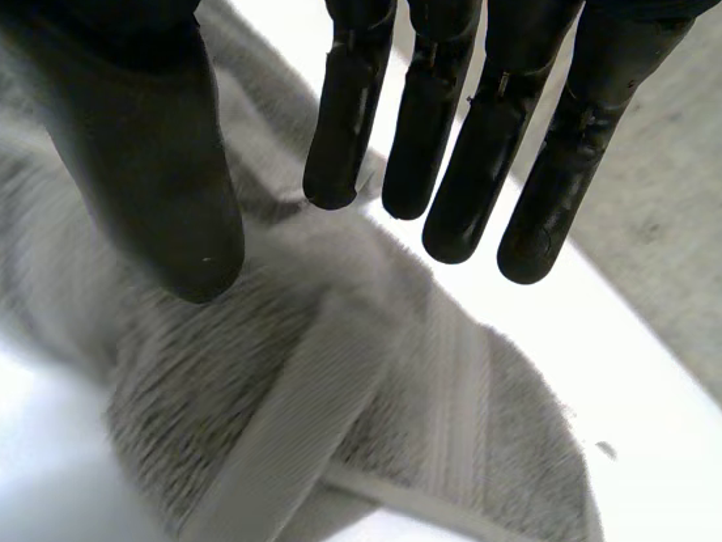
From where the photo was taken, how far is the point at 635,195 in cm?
57.8

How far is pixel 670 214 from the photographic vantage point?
55.7cm

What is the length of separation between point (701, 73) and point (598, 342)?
0.30m

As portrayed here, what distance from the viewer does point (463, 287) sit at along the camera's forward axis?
0.43 m

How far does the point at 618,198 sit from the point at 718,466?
11.60 inches

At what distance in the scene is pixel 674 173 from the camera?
0.55m

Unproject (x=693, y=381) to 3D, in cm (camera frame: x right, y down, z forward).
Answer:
(36.2, 12.0, 55.2)

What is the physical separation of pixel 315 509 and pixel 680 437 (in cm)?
40.0

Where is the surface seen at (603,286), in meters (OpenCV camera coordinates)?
(0.279, 0.017, 0.588)

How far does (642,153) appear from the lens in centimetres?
56.8

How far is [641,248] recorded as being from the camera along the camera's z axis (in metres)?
0.58

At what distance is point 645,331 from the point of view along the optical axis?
0.57m

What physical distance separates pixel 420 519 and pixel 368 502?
0.03m

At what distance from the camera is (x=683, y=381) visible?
0.54 metres

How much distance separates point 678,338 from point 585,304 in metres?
0.13

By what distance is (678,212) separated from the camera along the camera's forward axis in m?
0.55

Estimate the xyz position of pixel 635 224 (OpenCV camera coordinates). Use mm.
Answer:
(310, -52, 580)

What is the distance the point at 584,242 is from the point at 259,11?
1.507ft
